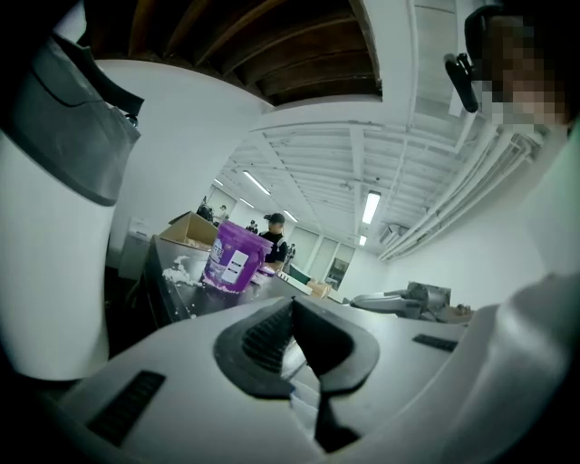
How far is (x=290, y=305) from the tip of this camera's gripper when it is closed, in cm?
1.5

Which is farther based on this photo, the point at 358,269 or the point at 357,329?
the point at 358,269

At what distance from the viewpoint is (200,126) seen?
0.913 metres

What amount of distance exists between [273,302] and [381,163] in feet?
7.246

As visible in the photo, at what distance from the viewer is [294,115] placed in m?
1.281

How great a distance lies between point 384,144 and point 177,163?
221.6 centimetres

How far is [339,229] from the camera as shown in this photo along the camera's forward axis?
189.02 inches

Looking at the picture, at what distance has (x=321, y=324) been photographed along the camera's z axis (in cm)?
7.4

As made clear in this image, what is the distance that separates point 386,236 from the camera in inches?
118.54

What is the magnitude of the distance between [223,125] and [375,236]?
460.6cm

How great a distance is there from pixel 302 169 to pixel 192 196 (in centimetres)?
214.6

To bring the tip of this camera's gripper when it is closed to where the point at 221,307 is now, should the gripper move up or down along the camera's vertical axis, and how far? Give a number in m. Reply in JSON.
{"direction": "down", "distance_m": 0.104}

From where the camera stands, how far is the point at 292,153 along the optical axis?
2.360 metres

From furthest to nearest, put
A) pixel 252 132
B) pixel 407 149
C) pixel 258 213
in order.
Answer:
pixel 258 213 → pixel 252 132 → pixel 407 149

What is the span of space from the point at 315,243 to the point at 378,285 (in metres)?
2.590

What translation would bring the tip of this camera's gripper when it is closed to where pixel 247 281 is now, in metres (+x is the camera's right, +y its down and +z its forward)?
(-0.128, 0.090, 0.248)

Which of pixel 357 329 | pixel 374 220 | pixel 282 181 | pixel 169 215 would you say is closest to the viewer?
pixel 357 329

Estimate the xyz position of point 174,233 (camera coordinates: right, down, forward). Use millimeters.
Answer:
(-720, 20, 694)

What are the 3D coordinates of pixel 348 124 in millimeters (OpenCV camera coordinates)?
(571, -1052, 1099)

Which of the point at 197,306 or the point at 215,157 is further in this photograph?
the point at 215,157

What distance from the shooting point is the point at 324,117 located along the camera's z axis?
3.789ft

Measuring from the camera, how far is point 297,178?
315.8 cm

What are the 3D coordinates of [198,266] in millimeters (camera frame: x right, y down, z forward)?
(-267, 107, 345)

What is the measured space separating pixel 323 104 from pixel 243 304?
1619 mm

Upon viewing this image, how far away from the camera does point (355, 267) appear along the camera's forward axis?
4.314 meters

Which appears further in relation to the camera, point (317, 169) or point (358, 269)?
point (358, 269)

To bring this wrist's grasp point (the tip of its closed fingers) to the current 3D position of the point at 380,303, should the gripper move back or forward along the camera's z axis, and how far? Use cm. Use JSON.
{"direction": "forward", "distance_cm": 5.7}
